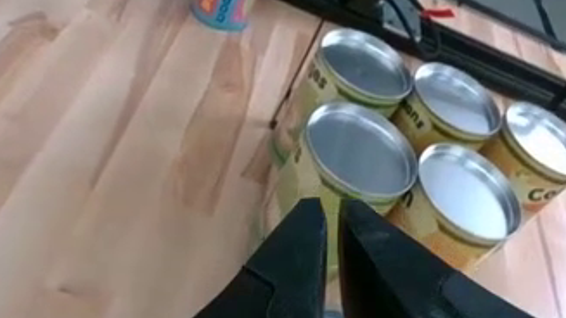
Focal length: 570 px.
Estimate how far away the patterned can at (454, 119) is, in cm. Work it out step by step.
True span ≈ 5.8 cm
Endpoints: (409, 97), (489, 137)
Span in the image = √((489 − 409)² + (137 − 97)²) = 89 px
Distance from the camera = focal length × true span / span in the image = 570 × 5.8 / 89 = 37.1 cm
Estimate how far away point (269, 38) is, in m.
0.598
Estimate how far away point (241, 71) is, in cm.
54.5
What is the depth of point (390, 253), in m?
0.080
